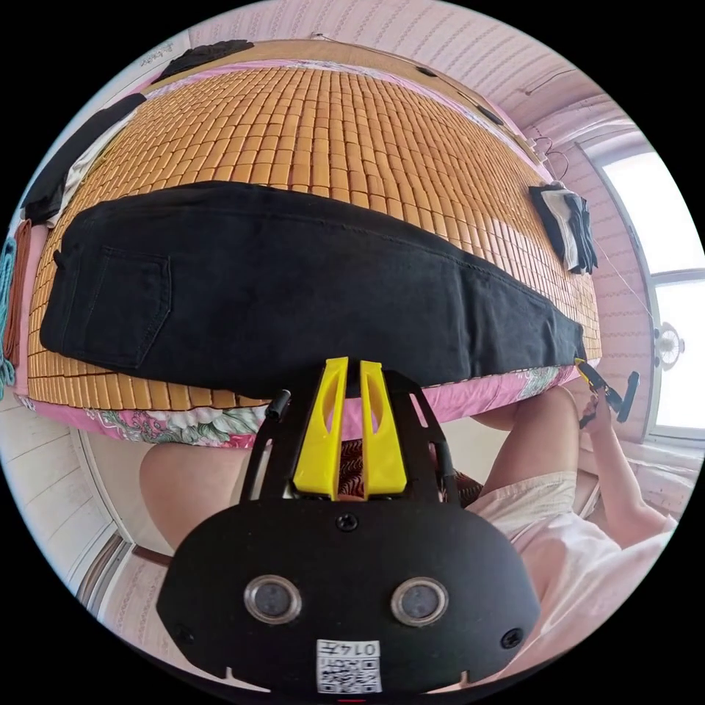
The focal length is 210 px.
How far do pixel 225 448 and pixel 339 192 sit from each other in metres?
0.346

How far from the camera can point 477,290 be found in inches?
9.70

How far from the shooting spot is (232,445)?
0.673 ft

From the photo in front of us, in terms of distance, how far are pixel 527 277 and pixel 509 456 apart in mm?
387

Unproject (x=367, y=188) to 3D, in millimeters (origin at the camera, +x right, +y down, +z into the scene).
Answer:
(18, -234, 226)

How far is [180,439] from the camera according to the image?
0.595 ft

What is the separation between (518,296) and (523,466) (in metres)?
0.334

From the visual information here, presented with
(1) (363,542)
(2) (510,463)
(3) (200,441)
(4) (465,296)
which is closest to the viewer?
(1) (363,542)

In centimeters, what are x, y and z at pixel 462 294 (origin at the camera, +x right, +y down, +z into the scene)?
(14.0, -8.5, 24.1)

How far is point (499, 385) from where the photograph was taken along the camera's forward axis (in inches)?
11.62

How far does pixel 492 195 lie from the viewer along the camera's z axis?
31.3 centimetres

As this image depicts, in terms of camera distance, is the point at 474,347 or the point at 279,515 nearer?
the point at 279,515

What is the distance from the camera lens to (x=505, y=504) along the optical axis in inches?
9.99

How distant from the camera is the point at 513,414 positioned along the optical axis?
1.502 ft

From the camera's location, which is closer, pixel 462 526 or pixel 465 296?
pixel 462 526

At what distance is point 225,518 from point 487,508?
1.377 ft

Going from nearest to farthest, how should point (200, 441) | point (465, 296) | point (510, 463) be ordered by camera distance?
1. point (200, 441)
2. point (465, 296)
3. point (510, 463)

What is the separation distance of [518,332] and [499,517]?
0.323 m

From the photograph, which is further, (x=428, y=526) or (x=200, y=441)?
(x=200, y=441)

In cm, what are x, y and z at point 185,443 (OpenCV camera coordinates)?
(-20.3, 10.1, 18.6)

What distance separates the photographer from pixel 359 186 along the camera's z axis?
0.221m

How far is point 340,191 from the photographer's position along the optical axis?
8.37 inches

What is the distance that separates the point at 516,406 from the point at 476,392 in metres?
0.318
